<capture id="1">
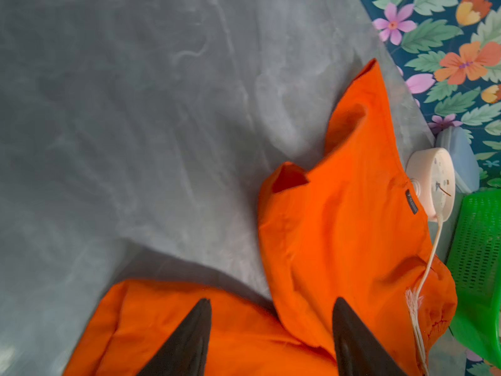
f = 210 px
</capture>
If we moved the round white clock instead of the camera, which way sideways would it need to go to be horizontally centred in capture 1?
Left
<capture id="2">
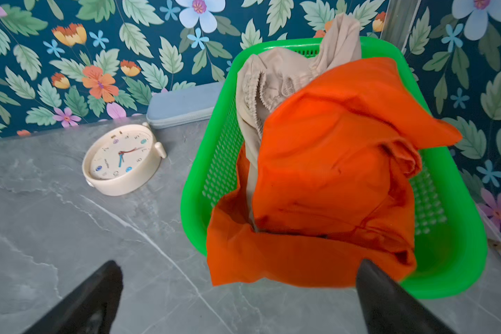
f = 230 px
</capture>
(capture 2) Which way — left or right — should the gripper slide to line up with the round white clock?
Left
